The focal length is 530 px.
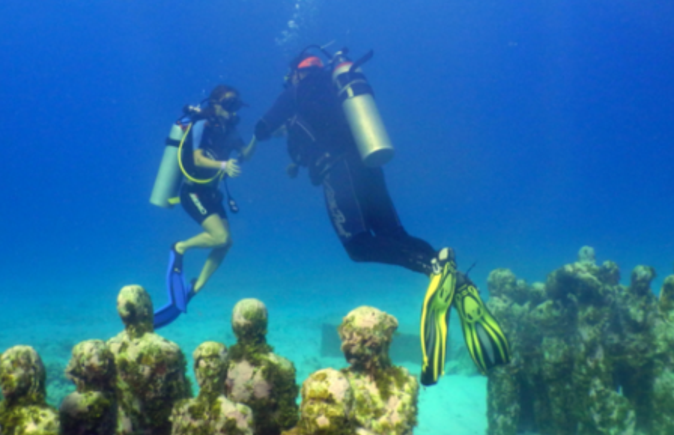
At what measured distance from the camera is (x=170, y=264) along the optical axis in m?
7.87

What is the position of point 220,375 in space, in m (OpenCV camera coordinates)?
(-0.62, 0.82, 2.79)

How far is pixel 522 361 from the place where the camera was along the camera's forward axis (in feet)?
22.0

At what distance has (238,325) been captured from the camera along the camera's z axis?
2997 mm

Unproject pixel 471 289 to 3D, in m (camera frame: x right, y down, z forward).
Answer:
(1.26, 0.67, 5.22)

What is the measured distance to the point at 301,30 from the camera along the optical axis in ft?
229

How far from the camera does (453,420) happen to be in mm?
8048

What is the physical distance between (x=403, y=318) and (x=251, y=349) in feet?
40.9

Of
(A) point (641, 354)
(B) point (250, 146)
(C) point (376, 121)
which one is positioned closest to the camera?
(A) point (641, 354)

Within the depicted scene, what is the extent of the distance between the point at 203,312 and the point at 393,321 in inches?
611

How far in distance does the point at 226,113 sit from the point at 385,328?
19.9 ft

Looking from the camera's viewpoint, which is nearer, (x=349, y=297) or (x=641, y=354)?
(x=641, y=354)

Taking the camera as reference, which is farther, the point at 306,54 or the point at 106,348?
the point at 306,54

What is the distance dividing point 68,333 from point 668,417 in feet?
47.5

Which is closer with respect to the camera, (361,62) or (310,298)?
(361,62)

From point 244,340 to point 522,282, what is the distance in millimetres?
6538

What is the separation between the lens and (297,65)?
813 cm

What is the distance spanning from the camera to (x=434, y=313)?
194 inches

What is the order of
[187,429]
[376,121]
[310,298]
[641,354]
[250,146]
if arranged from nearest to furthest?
[187,429] < [641,354] < [376,121] < [250,146] < [310,298]

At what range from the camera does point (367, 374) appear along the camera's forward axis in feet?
10.2

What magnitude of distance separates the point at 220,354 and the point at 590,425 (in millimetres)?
4952

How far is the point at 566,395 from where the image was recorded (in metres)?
6.40

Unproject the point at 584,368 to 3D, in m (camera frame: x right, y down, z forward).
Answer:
(2.66, 1.61, 6.10)
